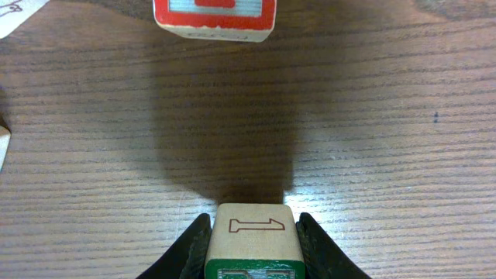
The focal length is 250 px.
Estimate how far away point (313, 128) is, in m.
0.101
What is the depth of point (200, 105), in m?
0.097
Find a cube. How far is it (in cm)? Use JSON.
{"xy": [253, 252], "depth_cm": 7.2}
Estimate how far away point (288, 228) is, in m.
0.082
